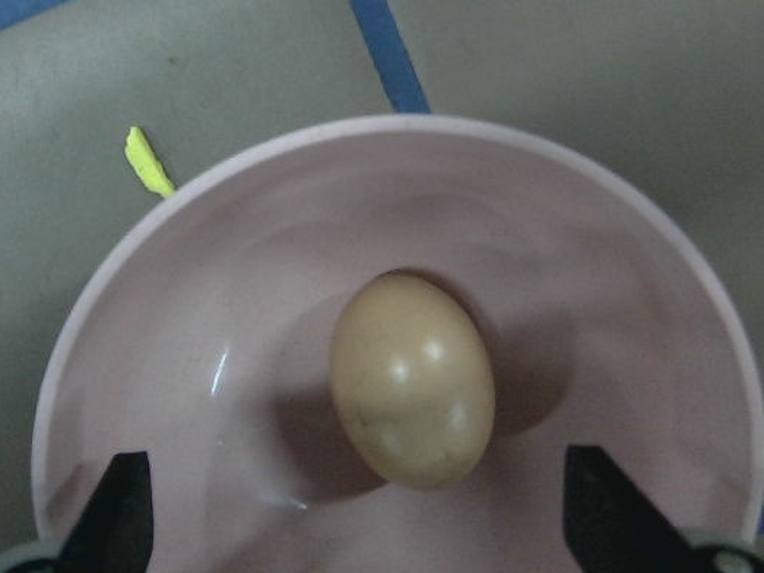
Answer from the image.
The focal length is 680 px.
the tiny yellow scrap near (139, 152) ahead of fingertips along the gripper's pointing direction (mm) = 42
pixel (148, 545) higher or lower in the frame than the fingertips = lower
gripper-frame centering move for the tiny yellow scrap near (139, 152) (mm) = 59 to the left; 74 up
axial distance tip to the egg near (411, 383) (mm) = 14
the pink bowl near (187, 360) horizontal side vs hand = left
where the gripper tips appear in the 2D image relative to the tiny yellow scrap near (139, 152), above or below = below
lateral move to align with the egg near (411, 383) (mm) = 16 to the right
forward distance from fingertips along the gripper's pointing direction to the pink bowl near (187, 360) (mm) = 31
